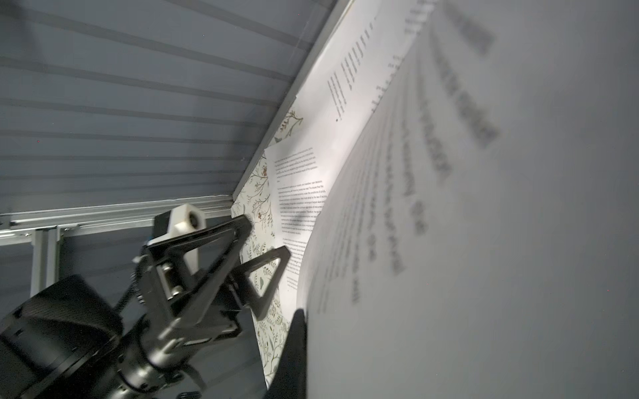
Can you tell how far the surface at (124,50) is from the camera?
~24.7 cm.
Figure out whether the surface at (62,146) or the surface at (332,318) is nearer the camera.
The surface at (332,318).
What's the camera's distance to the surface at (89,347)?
~18.1 cm.
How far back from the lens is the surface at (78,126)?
~31.0 cm.
